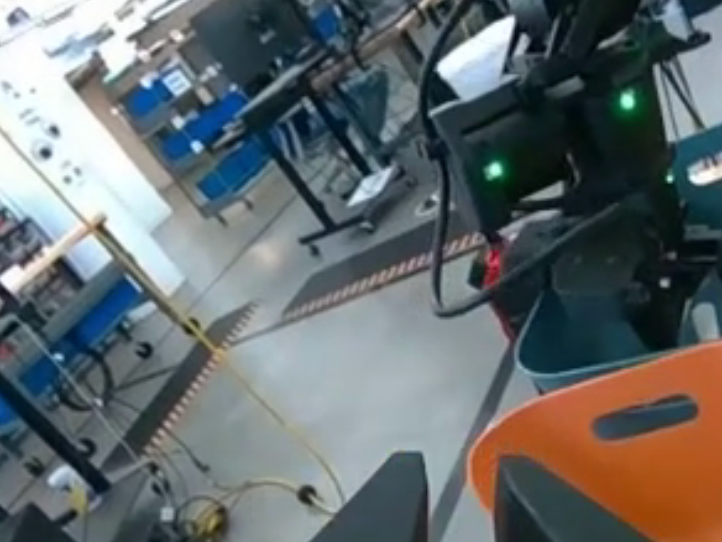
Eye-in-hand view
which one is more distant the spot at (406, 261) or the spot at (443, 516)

the spot at (406, 261)

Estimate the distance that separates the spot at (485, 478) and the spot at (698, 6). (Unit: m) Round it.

0.8 m

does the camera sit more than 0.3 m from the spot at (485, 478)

yes

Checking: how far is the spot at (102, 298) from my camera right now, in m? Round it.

4.6 m

